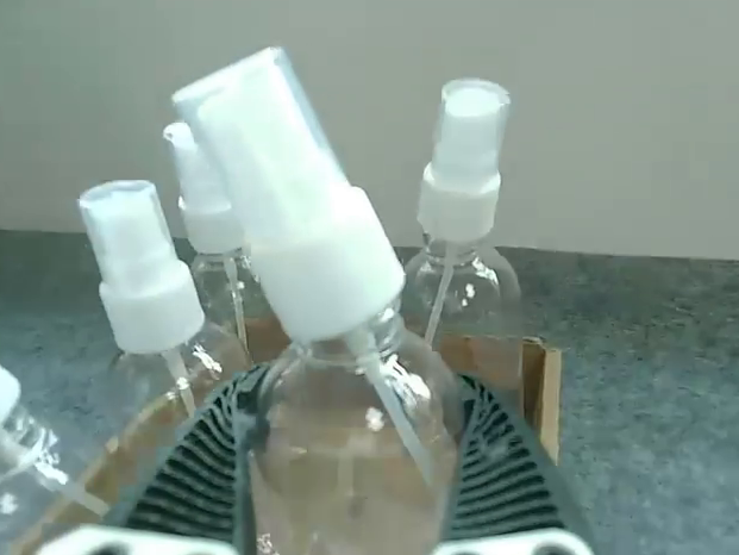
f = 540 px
the spot at pixel (x=621, y=456) observed depth (inches):
8.4
nearer to lens (the spot at pixel (x=537, y=276) / the spot at pixel (x=144, y=98)):
spot at pixel (x=537, y=276)
depth to the spot at pixel (x=572, y=212) (inches):
13.5
